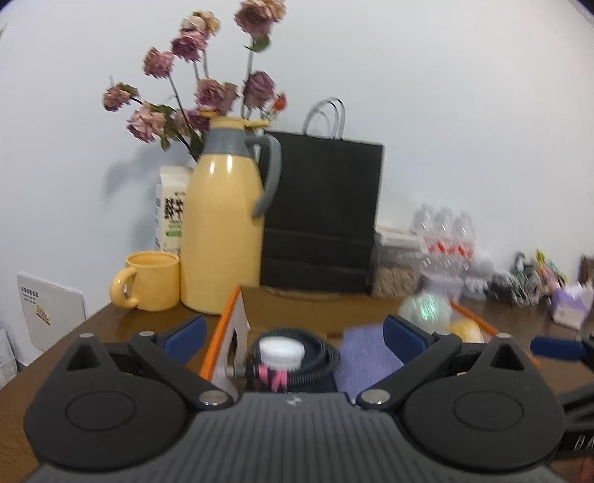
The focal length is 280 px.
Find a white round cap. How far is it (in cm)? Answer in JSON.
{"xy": [281, 351], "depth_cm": 23.7}
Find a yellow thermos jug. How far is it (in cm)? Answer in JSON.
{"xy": [223, 222], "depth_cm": 40.3}
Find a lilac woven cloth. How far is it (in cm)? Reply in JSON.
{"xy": [366, 353], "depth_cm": 27.3}
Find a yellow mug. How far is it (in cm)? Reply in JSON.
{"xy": [150, 281], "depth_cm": 38.7}
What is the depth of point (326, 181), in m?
0.542
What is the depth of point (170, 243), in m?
0.486
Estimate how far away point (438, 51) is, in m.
0.567
